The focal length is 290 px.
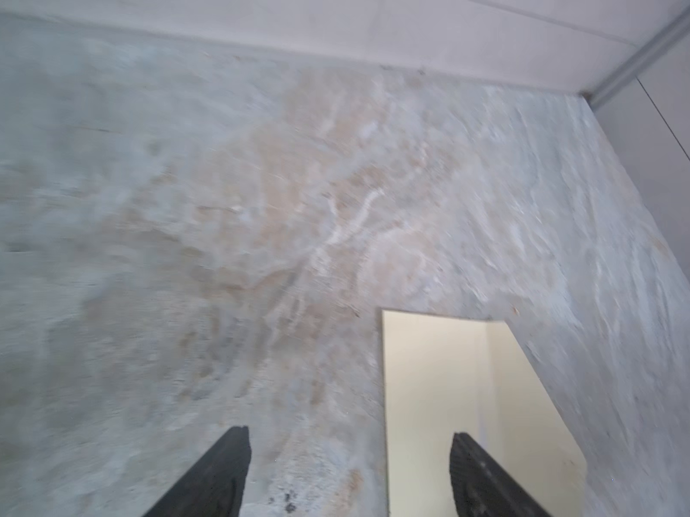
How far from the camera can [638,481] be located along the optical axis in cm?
26.5

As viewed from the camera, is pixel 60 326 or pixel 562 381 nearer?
pixel 60 326

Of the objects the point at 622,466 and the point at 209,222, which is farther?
the point at 622,466

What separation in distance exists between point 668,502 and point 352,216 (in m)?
0.407

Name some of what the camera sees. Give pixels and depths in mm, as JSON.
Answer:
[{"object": "cream-coloured sheet", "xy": [443, 380], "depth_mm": 238}]

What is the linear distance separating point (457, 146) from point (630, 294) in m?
0.285

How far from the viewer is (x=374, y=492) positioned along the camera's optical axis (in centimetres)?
19.9

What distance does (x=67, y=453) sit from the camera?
0.164 meters

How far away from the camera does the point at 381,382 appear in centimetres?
23.0

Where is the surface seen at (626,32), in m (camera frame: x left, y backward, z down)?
(-0.433, -0.457, -0.323)

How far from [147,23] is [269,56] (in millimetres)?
119

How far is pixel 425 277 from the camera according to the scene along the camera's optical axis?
28.1 centimetres

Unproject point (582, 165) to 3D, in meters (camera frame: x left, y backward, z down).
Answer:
(-0.360, -0.438, -0.130)

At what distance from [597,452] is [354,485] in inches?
9.71

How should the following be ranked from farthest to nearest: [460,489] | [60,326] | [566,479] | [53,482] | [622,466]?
[622,466], [566,479], [60,326], [53,482], [460,489]

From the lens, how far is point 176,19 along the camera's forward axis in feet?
1.024

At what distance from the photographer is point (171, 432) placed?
0.181 metres

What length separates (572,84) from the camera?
0.526m
